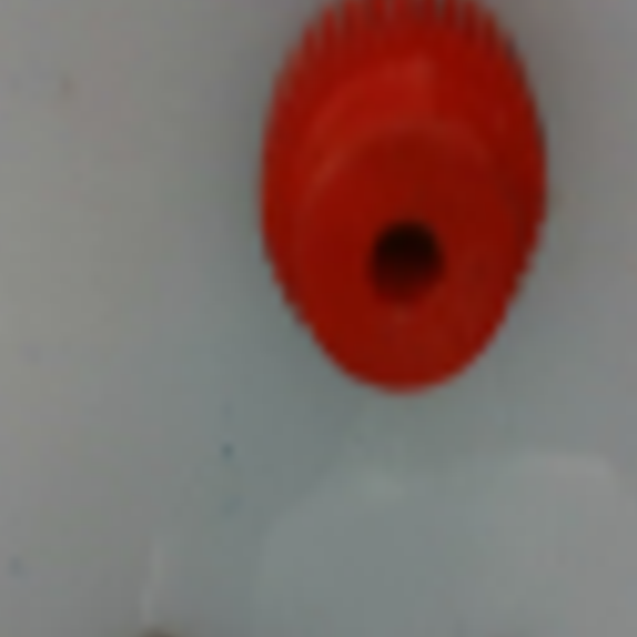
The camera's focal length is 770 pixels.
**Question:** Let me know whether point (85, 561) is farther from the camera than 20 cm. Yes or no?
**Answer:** yes

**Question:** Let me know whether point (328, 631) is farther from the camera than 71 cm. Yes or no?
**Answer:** no

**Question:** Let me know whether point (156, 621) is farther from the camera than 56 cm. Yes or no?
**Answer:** no

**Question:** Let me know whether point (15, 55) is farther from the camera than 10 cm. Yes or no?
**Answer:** yes

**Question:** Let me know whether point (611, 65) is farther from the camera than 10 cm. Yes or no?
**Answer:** yes

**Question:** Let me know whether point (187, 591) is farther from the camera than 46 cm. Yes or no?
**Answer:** no

